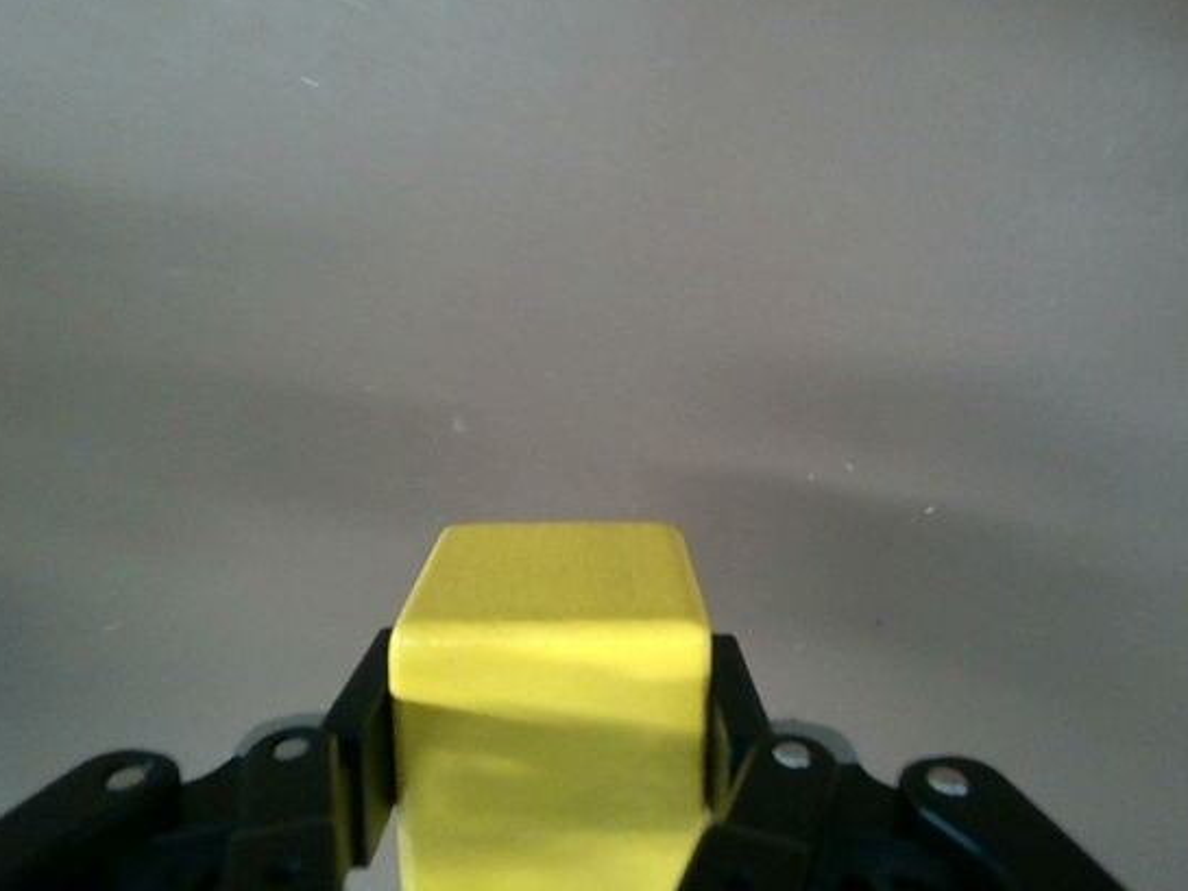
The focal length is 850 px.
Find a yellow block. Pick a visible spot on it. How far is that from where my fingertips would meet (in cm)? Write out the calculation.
Where the fingertips would meet: at (564, 678), depth ≈ 16.4 cm
Yellow block: at (550, 674), depth ≈ 13.6 cm
Forward = object depth - fingertip depth = 13.6 - 16.4 = -2.8 cm
Right of the fingertips ≈ 0.0 cm
Down from the fingertips ≈ -1.1 cm
Total distance = sqrt(forward^2 + right^2 + down^2) = sqrt((-2.8)^2 + 0.0^2 + (-1.1)^2) = 3.0 cm
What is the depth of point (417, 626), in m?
0.137
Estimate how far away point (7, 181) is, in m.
0.338
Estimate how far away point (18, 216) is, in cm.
34.1
